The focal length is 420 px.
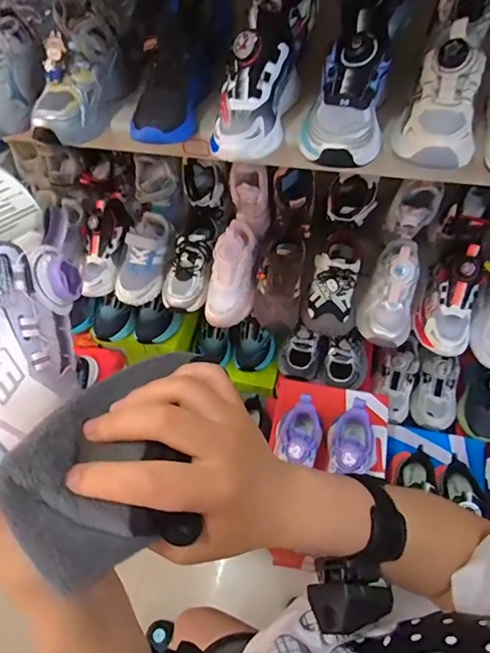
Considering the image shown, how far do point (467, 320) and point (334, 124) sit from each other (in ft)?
1.371

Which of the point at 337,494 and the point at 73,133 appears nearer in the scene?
the point at 337,494

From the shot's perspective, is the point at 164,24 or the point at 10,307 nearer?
the point at 10,307

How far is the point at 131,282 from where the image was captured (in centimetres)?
80.2

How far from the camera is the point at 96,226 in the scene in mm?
827

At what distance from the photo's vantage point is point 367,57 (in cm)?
46.9

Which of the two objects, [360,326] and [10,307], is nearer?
[10,307]

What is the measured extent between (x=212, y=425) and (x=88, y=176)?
73.2 centimetres

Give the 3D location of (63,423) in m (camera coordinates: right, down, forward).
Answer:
(-0.091, 0.048, 0.211)

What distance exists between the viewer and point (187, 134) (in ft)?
1.800

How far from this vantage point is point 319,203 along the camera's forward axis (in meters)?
0.777

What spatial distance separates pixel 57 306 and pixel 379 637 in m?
0.305

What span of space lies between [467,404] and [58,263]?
1.010 m

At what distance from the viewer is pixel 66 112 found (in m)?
0.530

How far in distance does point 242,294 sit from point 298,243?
15.5 centimetres

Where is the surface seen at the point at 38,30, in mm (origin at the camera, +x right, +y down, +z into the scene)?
(-300, -431, 616)

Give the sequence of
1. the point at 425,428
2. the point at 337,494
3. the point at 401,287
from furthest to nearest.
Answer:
the point at 425,428, the point at 401,287, the point at 337,494

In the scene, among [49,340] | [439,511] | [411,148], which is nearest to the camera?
[49,340]

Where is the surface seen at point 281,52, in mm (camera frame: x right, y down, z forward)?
(42, -314, 487)

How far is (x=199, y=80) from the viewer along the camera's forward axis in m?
0.561

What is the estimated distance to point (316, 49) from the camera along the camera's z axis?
1.966ft

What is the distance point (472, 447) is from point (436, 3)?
2.851 feet

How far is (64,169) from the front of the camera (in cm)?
85.9
